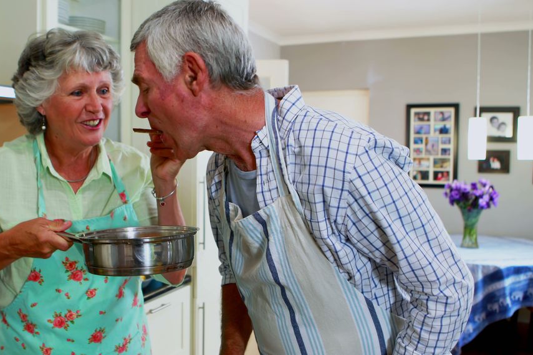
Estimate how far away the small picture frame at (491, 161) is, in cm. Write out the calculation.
Edge pixels: (477, 161), (510, 161)
Actual size ≈ 33.7 cm
Size in the image = 510 − 477 = 33 px
Focal length ≈ 550 px
Depth = focal length × actual size / size in the image = 550 × 33.7 / 33 = 561.7 cm
